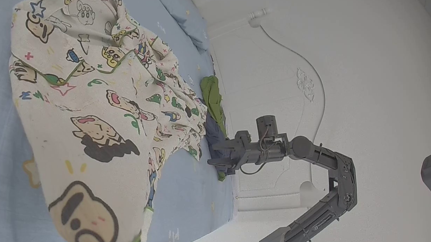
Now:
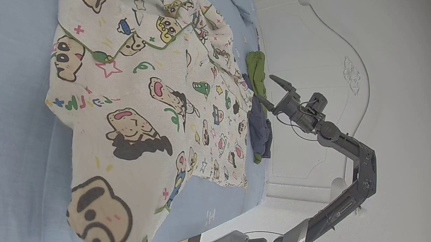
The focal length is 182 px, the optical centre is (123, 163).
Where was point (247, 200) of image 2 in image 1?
[216, 217]
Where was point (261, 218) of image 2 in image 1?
[234, 233]
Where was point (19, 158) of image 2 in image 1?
out of view
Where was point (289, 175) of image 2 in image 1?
[256, 188]
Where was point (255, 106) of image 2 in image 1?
[211, 127]
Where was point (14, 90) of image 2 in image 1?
out of view
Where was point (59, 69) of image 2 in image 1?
moved
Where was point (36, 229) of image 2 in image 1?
out of view
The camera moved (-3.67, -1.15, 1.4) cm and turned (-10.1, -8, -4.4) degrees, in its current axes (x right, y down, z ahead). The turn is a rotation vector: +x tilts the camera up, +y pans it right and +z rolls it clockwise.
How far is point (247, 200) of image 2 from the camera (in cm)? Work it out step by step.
Same point in image 1: (216, 217)
Lens distortion: too large to triangulate
Estimated depth ≈ 60.4 cm
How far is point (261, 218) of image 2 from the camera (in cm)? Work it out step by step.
Same point in image 1: (234, 233)
Lens distortion: too large to triangulate
Estimated depth ≈ 84.8 cm
